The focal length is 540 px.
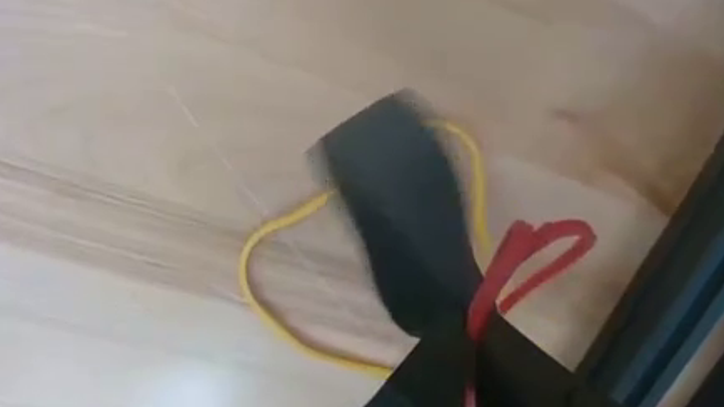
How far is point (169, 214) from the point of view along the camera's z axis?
15.2 centimetres

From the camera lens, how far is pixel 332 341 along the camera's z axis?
0.17 metres

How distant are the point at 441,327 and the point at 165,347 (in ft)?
0.37

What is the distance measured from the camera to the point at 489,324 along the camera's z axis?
8.9cm

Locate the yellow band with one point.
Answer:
[271, 301]

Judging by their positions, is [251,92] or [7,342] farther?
[7,342]

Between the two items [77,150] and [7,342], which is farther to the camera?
[7,342]

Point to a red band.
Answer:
[529,257]

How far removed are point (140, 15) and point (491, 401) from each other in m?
0.11

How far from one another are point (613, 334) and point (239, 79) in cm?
13.9

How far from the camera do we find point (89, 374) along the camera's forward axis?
17.2 cm

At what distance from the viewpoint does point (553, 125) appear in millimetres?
146

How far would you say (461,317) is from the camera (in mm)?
92

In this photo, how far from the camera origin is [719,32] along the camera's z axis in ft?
0.46

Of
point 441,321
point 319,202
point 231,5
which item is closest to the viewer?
point 441,321

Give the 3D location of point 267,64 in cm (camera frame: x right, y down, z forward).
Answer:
(-2.3, -3.4, 13.8)

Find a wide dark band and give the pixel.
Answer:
(386, 190)

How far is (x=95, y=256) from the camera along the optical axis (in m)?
0.16

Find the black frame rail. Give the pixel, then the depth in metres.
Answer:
[721,274], 0.149 metres

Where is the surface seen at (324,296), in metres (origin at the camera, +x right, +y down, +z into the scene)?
(-0.011, 0.028, 0.164)
